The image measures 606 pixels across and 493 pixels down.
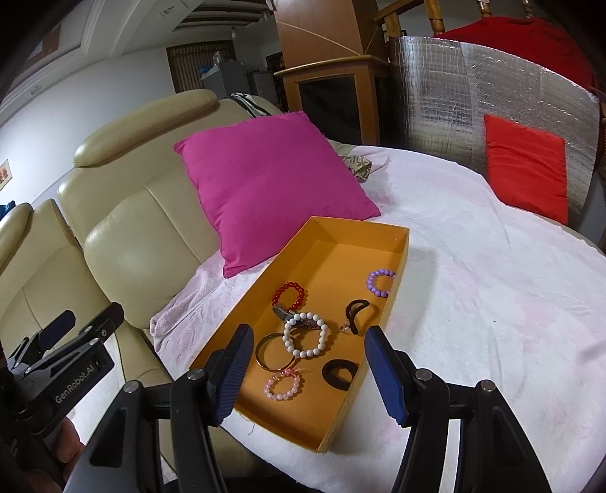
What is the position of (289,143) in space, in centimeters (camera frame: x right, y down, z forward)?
(-4.2, -28.4, 47.9)

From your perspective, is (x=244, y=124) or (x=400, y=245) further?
(x=244, y=124)

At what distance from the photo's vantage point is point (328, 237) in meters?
0.480

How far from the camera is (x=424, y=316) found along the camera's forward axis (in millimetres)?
315

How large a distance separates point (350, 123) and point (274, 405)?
98.8cm

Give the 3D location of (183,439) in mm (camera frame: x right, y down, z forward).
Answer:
(-36, 50, 47)

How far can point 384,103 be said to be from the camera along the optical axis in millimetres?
830

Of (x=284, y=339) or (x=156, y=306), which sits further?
(x=156, y=306)

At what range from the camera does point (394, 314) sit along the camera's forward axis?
329 mm

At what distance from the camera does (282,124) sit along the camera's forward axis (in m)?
0.497

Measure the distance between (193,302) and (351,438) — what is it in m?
0.387

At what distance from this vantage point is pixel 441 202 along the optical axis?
20.98 inches

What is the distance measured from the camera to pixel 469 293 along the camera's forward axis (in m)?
0.325

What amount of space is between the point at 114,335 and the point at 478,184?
1074mm

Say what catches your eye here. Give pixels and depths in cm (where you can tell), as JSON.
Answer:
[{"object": "silver foil panel", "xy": [454, 87]}, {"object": "orange tray", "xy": [394, 265]}, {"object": "gold bangle", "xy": [269, 350]}, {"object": "red cushion", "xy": [526, 167]}, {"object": "pink cushion", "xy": [273, 189], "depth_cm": 44.3}]

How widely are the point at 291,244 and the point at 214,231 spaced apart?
8.38 inches

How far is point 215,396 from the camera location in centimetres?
7.0
